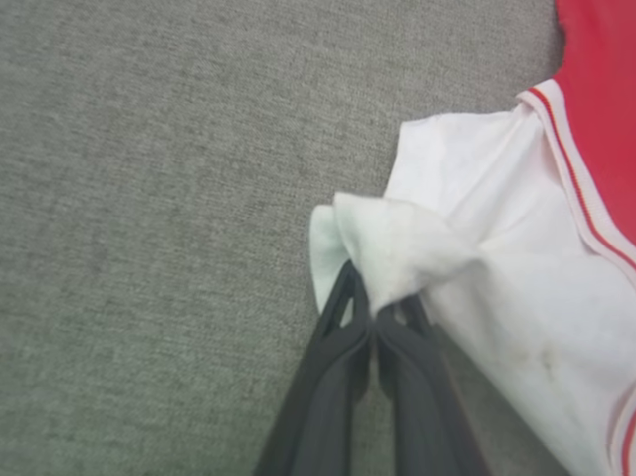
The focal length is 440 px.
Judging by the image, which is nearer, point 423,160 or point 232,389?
point 232,389

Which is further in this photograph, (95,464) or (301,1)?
(301,1)

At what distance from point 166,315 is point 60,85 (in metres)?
0.082

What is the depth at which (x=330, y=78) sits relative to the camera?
16.3 cm

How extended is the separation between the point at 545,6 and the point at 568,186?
0.132 metres

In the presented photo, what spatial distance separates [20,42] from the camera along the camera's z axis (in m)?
0.151

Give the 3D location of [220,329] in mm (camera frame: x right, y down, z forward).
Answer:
(-26, 25, 123)

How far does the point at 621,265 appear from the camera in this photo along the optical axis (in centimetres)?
13.2

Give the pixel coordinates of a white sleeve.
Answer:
(506,287)

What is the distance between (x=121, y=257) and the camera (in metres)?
0.127

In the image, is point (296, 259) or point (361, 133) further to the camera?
point (361, 133)

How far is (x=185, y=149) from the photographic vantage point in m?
0.142

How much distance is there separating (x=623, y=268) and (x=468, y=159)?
0.064m

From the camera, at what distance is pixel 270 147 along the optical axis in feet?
0.481

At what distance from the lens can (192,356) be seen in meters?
0.120

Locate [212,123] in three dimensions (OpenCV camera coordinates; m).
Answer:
(-0.034, -0.037, 0.147)

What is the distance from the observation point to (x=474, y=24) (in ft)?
0.641
